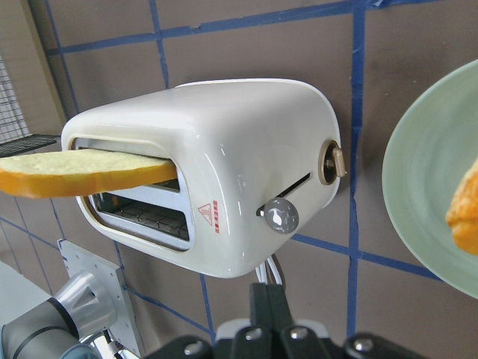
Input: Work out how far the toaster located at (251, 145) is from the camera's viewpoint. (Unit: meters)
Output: 0.225 meters
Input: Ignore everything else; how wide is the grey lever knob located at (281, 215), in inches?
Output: 0.9 inches
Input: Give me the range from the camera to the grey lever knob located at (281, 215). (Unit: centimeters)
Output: 21.3 centimeters
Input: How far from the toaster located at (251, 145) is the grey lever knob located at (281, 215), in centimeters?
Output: 4.9 centimeters
